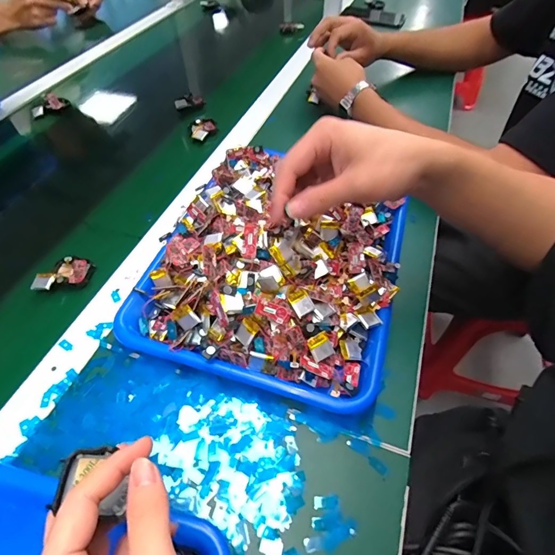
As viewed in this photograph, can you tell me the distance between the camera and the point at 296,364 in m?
0.32

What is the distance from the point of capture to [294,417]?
1.055ft

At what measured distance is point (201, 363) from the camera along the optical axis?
323 millimetres

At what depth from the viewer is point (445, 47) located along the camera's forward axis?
707mm

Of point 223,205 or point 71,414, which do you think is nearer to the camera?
point 71,414

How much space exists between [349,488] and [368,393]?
0.07 m

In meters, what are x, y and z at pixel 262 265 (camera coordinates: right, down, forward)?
(-0.014, -0.012, 0.364)

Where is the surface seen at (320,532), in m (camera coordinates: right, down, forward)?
(0.031, 0.187, 0.271)

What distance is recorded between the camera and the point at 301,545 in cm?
26.6

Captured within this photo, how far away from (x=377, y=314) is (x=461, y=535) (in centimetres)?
18.9

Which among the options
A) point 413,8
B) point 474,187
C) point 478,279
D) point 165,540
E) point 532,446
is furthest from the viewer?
point 413,8

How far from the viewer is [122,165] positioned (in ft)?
4.08

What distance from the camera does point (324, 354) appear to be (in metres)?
0.32

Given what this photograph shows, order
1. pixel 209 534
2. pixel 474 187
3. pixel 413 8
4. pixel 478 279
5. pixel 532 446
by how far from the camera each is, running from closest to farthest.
pixel 209 534 → pixel 532 446 → pixel 474 187 → pixel 478 279 → pixel 413 8

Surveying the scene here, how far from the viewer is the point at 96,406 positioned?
1.068ft

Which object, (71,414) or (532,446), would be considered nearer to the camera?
(532,446)

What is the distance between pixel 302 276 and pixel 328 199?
81mm

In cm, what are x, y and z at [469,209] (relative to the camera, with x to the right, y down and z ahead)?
(17.0, -6.0, 32.7)

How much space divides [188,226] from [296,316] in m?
0.18

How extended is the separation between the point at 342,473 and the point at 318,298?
0.473ft

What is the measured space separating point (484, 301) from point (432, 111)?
42.8 cm

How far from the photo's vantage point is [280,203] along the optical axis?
0.30m
